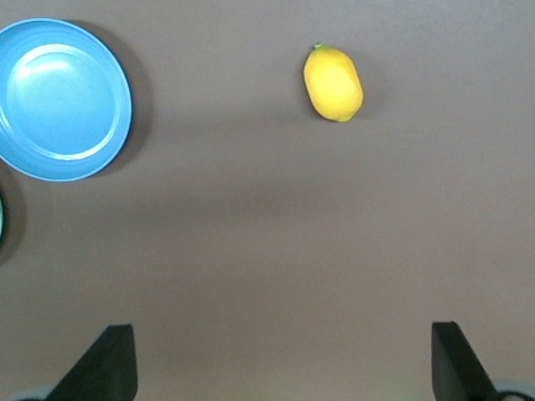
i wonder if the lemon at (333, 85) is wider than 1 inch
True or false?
true
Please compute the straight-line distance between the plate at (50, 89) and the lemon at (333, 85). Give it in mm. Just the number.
354
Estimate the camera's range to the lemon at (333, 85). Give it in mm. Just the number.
547
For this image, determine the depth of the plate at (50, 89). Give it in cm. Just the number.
61.7
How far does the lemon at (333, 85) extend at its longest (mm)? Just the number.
90
